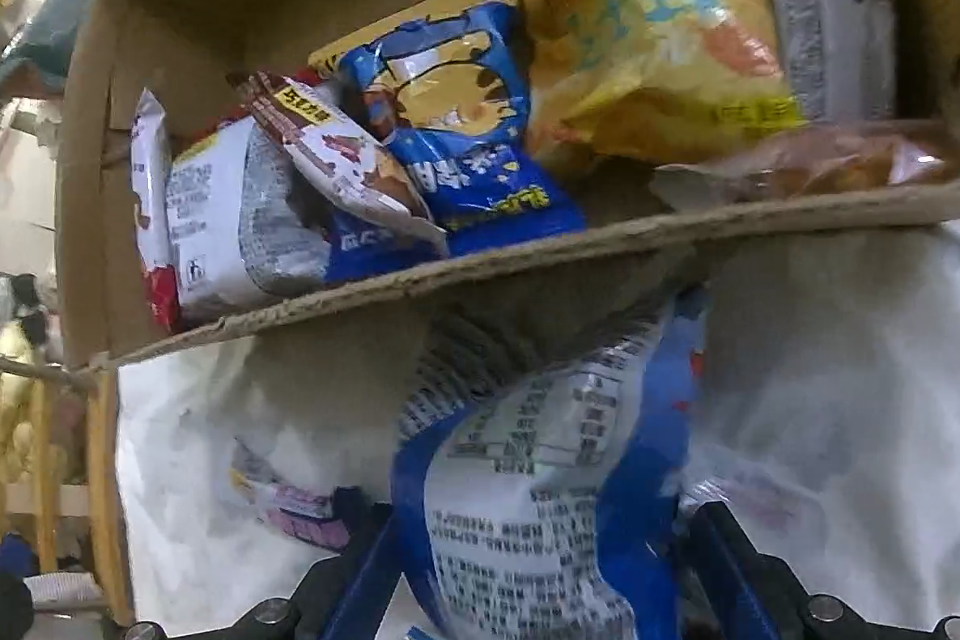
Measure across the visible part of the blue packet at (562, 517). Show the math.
Physical span ≈ 5.8 cm
Endpoints: (394, 512), (673, 521)
Span in pixels = √((673 - 394)² + (521 - 512)²) = 279 px
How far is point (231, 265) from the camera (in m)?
0.125
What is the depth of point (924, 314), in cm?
10.4
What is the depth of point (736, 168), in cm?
8.8
